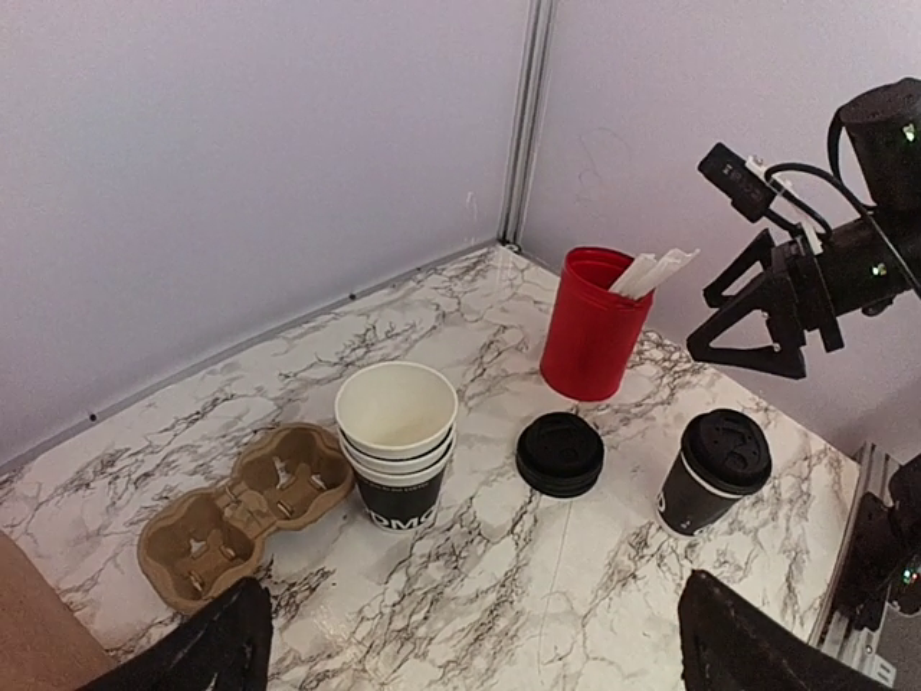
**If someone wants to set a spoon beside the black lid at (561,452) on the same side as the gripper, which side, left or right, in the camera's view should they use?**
Left

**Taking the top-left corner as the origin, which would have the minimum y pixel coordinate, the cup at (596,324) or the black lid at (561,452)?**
The cup

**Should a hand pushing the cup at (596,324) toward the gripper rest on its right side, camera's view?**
Yes

